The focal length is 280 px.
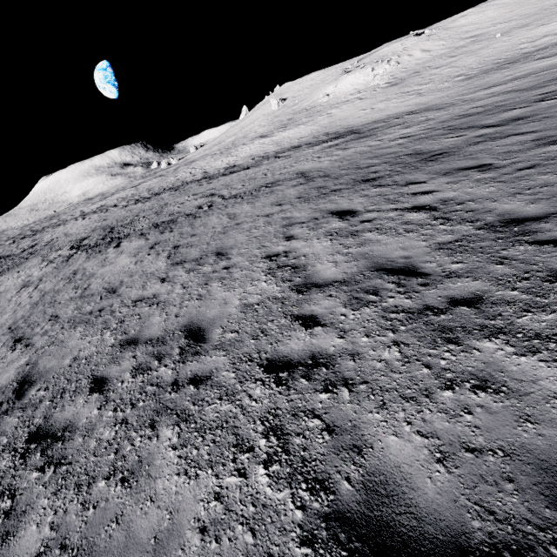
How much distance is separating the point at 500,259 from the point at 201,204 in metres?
17.1

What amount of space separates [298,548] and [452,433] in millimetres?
1657

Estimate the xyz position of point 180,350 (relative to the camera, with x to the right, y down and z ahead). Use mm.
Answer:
(-1861, 1365, 5293)

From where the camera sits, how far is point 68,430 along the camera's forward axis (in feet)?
14.4

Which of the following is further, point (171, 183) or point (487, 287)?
point (171, 183)

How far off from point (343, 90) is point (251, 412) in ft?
174

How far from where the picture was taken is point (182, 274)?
8758mm

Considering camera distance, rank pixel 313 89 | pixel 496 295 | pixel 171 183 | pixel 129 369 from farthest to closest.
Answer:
1. pixel 313 89
2. pixel 171 183
3. pixel 129 369
4. pixel 496 295

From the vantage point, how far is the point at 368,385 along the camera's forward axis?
329 cm

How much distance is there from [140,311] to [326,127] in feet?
106

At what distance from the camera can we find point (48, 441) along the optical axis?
4.32 m

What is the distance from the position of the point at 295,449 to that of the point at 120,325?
19.7 ft

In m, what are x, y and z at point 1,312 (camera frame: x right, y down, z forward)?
(-11.94, 1.44, 11.99)

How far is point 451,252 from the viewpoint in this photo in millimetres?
5113

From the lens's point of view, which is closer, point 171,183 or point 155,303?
point 155,303

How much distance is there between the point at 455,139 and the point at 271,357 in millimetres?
12743

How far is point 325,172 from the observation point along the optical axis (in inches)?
568

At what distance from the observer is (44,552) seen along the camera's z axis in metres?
2.89

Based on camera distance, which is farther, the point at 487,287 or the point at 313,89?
the point at 313,89

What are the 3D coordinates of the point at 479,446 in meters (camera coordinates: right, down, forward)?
(1.74, 1.46, 2.41)

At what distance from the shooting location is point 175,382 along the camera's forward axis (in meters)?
4.53

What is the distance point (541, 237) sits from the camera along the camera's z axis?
4.62 metres

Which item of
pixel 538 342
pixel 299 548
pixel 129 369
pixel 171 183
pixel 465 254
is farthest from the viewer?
pixel 171 183
